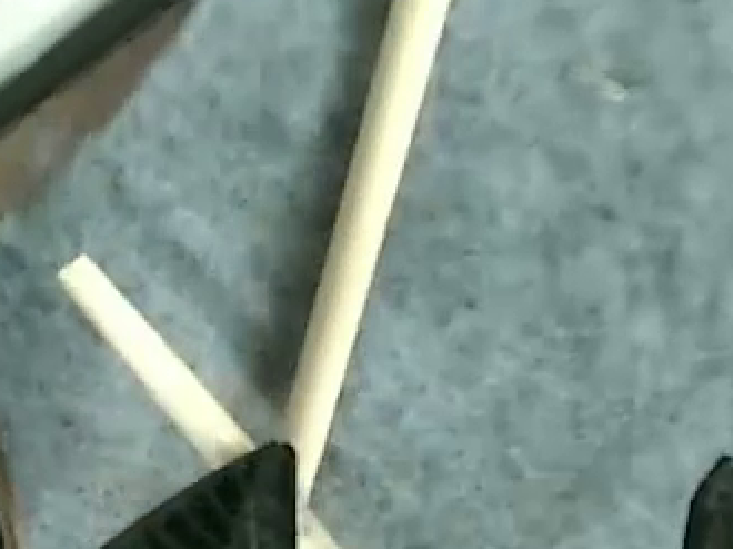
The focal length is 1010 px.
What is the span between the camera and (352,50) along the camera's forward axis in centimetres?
13.7

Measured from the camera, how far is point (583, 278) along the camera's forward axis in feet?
0.48

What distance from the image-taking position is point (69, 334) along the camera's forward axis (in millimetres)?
146

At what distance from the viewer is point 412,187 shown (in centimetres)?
14.2

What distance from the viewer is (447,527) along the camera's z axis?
0.506ft

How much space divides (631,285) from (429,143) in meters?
0.04

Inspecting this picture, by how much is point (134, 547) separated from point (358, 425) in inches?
2.02

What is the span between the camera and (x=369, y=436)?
15.0 cm

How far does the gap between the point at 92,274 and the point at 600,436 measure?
78mm

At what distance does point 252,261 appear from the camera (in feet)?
0.47

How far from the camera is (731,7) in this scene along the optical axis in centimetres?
13.6

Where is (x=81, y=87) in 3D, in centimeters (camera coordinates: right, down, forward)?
(-3.9, -2.6, 13.8)

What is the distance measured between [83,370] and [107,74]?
4.3 cm

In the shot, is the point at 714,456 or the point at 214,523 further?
the point at 714,456

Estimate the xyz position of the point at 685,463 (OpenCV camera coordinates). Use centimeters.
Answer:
(4.7, 2.8, 15.3)

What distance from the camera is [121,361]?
0.481 feet

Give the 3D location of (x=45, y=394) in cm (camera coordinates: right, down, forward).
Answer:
(-4.7, 1.8, 14.8)

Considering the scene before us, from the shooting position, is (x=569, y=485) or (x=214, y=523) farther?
(x=569, y=485)

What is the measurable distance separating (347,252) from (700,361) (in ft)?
0.18
